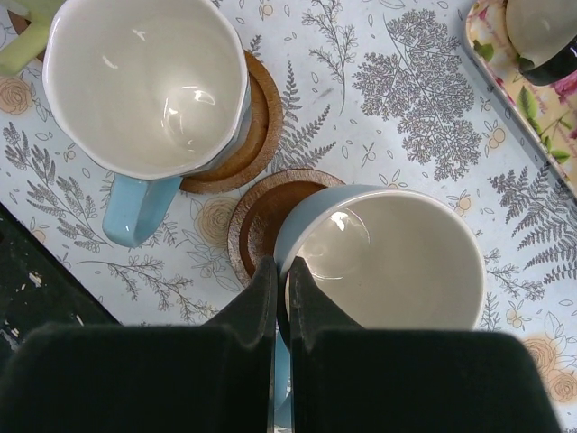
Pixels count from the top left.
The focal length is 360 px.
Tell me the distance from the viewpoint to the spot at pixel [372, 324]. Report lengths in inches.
~7.2 in.
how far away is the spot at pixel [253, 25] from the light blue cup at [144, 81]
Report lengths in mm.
~97 mm.
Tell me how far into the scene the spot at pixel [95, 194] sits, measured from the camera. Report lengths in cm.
~26.3 cm.
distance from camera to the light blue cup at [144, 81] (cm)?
~21.1 cm.
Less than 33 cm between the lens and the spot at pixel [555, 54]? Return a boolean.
True
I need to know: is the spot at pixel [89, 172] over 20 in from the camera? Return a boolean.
False
